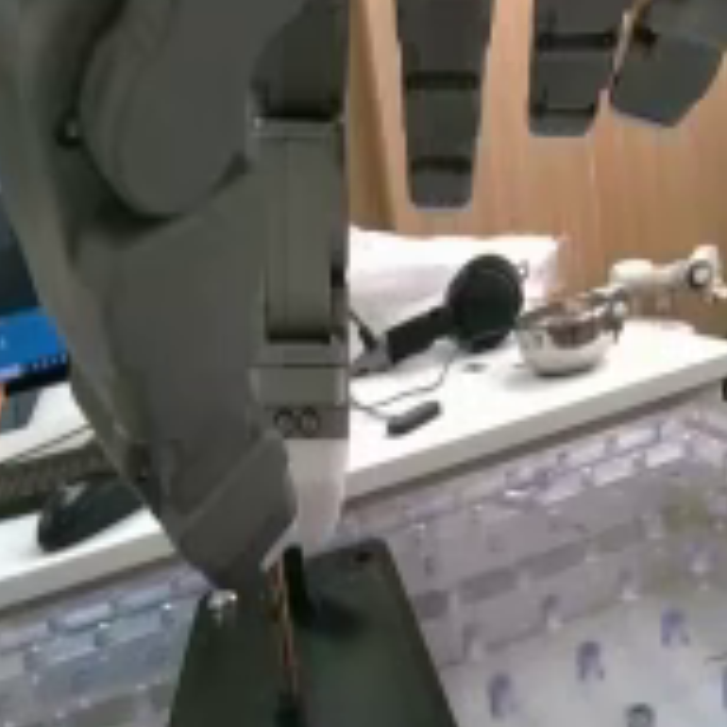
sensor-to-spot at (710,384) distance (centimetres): 62.0
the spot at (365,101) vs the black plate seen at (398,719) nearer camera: black plate seen at (398,719)
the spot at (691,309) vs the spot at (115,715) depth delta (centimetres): 250.7
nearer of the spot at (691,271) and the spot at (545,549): spot at (545,549)
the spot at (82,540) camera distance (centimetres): 57.7
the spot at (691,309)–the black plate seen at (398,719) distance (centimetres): 292.8
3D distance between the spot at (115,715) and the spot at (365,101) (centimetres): 248.8
